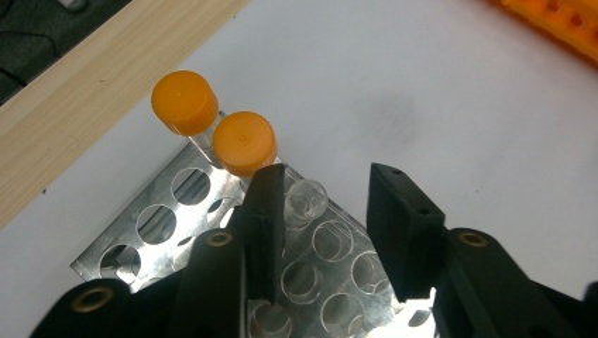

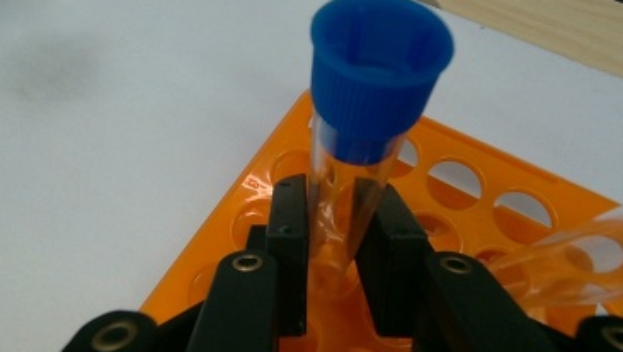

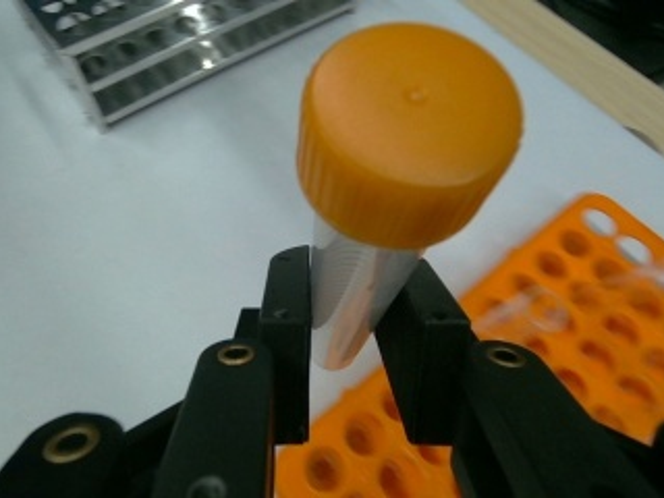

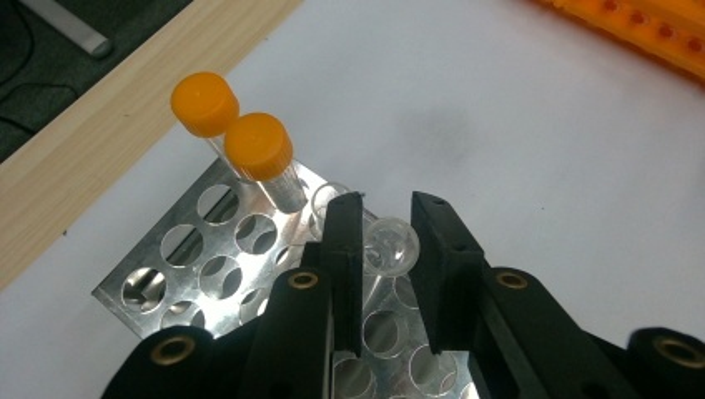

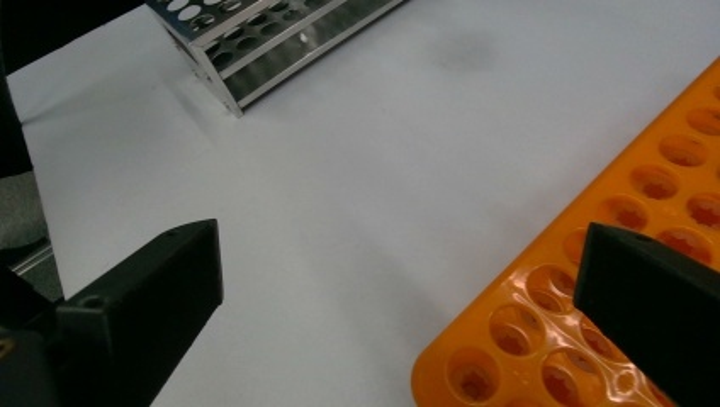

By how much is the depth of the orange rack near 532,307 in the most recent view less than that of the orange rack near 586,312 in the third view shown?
3.9 in

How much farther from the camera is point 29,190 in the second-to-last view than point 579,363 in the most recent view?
5.5 in

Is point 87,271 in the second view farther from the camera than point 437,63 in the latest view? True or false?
false

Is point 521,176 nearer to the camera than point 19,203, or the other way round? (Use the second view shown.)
point 521,176

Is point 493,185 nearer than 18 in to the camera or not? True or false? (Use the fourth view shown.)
true

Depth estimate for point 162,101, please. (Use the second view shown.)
roughly 7.6 in

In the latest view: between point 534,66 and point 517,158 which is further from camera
point 534,66

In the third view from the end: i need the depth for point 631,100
roughly 16.2 in

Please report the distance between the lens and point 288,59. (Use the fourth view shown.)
roughly 11.1 in

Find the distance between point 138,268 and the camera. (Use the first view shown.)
roughly 5.5 in

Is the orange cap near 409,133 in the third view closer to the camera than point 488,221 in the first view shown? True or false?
true

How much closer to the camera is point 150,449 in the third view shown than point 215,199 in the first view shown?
3.5 in

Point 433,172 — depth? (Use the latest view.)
roughly 9.5 in

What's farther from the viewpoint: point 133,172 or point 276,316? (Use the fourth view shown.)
point 133,172

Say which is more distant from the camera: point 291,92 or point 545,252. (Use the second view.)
point 291,92

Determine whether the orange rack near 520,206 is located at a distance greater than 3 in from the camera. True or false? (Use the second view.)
true

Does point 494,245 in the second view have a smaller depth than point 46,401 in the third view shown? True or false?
true

